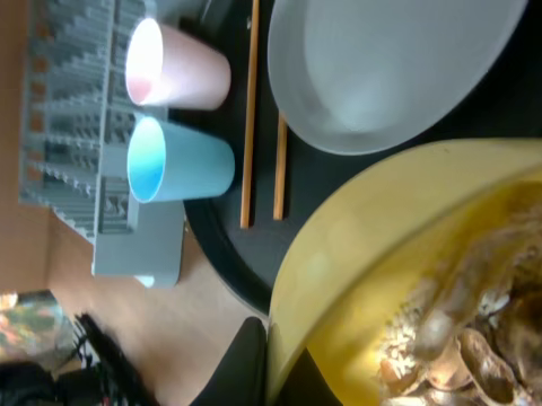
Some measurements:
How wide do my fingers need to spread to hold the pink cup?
6.4 centimeters
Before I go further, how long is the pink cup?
10.2 centimeters
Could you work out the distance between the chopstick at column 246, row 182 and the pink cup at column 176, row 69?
11.7 centimeters
